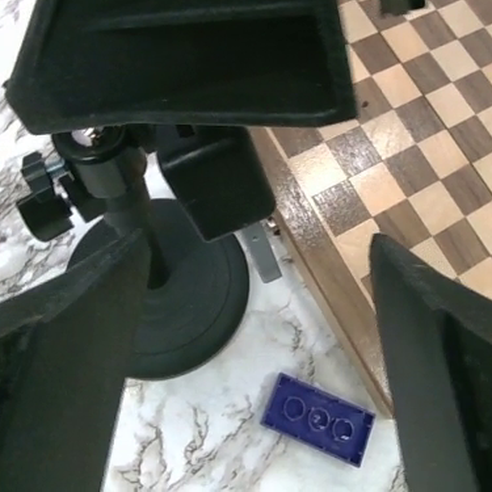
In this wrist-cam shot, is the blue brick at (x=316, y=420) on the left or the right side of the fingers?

right

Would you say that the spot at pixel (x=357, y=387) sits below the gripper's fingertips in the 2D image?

yes

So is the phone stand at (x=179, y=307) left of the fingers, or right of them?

left

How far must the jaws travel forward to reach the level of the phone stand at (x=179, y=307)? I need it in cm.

6.2 centimeters

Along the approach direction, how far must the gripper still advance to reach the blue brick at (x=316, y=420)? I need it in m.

0.006 meters

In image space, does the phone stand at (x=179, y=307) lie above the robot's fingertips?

no

